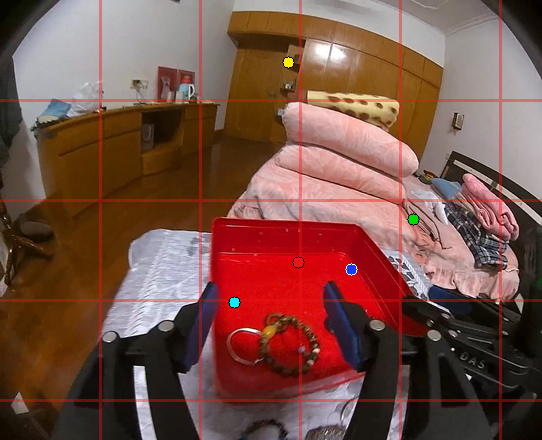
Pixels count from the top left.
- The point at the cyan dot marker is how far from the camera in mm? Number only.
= 252
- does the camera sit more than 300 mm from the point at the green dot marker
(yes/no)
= Yes
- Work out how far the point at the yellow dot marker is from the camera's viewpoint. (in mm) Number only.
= 2480
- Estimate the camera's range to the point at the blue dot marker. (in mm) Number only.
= 346
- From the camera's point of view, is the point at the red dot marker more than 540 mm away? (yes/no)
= No
